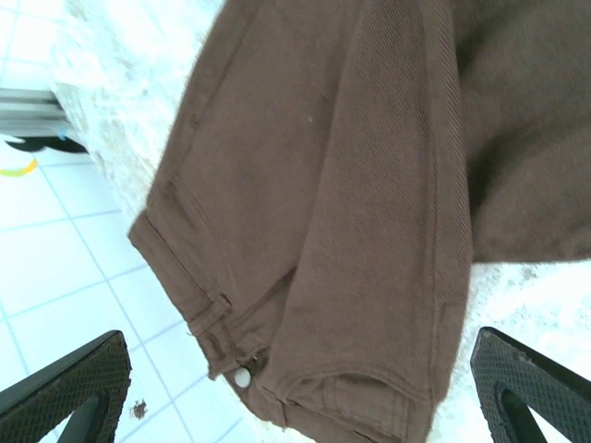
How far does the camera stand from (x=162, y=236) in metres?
0.355

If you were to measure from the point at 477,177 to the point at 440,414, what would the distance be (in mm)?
166

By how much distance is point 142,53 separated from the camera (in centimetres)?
32.6

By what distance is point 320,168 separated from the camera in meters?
0.252

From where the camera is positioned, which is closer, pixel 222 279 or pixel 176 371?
pixel 222 279

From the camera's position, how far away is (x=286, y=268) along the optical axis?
0.946 feet

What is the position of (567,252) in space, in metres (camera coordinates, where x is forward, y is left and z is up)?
(0.175, -0.133, -0.013)

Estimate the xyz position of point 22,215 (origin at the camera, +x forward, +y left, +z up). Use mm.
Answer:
(393, 299, 10)

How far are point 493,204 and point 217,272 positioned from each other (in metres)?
0.238

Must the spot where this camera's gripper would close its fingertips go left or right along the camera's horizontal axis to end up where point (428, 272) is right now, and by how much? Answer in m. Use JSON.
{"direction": "right", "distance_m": 0.071}

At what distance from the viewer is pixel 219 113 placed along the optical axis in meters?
0.291

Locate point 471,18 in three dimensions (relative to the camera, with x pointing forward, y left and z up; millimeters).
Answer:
(173, -85, 100)

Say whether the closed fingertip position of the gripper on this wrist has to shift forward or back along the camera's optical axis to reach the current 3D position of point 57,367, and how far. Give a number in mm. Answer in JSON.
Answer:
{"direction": "back", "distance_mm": 23}

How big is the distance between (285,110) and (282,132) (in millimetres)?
16

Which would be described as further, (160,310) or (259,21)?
(160,310)

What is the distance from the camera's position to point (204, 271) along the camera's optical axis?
34.8 cm

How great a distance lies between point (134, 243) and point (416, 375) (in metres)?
0.290

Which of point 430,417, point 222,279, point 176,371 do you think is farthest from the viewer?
point 176,371

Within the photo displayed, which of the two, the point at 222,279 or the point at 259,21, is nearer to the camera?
the point at 259,21

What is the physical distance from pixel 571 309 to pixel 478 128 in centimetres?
10.8

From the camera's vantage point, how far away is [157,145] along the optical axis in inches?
13.53

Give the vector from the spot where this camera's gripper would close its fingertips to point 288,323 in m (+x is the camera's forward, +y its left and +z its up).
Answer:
(0.151, 0.006, -0.034)

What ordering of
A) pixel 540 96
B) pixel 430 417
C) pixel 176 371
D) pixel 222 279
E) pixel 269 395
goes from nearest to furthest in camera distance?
pixel 540 96
pixel 430 417
pixel 269 395
pixel 222 279
pixel 176 371

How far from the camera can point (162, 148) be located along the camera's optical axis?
0.340m

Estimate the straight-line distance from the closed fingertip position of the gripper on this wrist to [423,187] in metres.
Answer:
0.124

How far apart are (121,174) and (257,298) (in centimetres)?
20.8

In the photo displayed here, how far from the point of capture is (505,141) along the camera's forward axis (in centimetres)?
17.4
